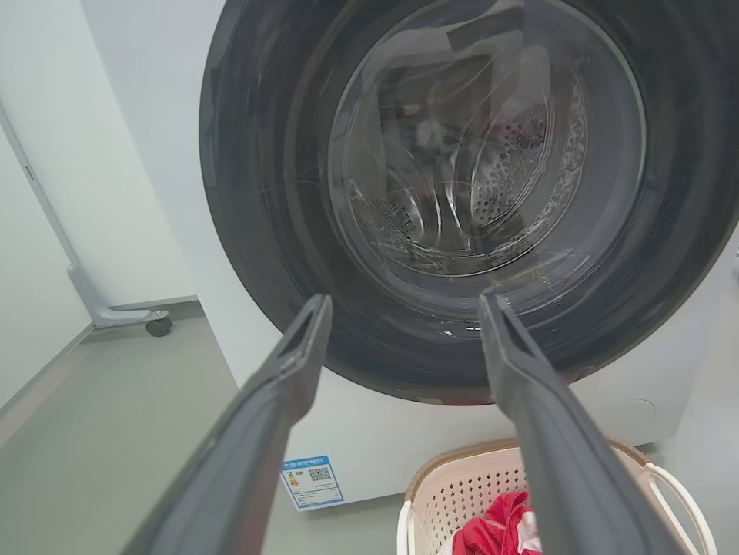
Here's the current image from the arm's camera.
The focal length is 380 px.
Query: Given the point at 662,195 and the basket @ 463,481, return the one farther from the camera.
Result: The basket @ 463,481.
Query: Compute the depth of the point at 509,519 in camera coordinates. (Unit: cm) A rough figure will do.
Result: 45 cm.
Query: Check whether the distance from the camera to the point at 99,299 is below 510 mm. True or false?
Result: False.
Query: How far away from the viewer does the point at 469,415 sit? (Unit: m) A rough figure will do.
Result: 0.46 m.
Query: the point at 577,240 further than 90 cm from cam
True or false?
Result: False.
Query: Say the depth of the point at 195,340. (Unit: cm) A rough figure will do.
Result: 109 cm.
